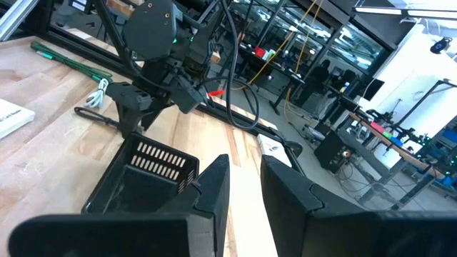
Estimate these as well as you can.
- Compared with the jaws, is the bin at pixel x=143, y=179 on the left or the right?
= left
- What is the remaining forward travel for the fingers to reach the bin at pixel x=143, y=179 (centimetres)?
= 19.7
